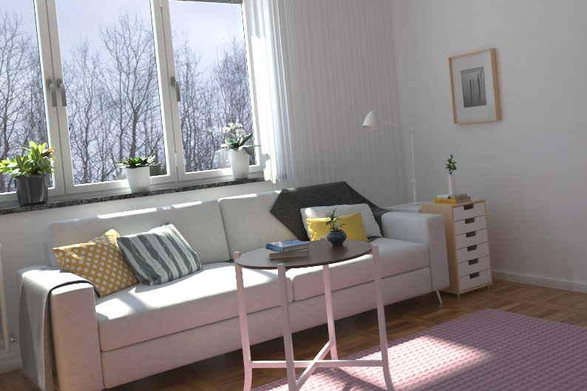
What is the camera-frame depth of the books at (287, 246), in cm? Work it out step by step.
Opposite edges: (265, 247), (309, 241)
Physical size across the view: about 19.6 cm
Apparent size = sqrt((309 - 265)^2 + (247 - 241)^2) = 44 px
Focal length: about 660 px
Distance from the camera = focal length * physical size / apparent size = 660 * 19.6 / 44 = 294.0 cm
